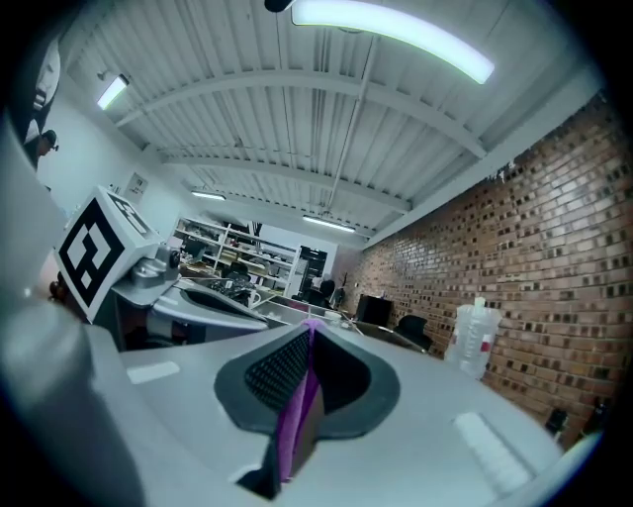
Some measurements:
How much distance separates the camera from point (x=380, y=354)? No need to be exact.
7 cm
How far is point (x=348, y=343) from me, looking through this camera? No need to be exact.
8 cm
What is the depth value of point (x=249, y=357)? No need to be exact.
6 cm
